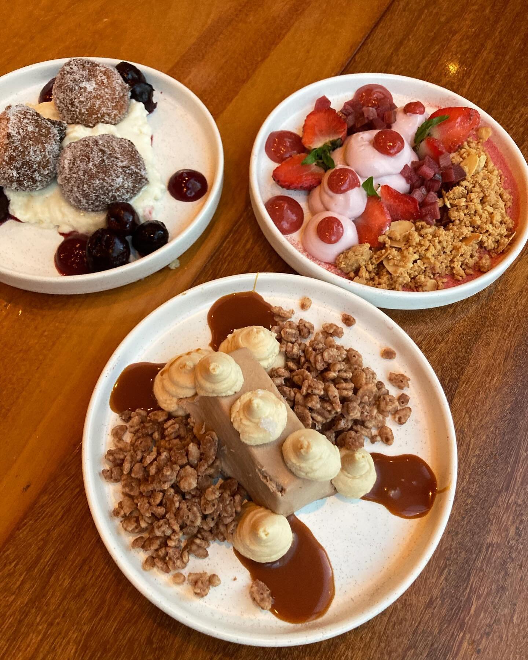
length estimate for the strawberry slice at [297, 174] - 0.03 m
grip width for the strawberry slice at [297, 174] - 0.02 m
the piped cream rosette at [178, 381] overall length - 0.04 m
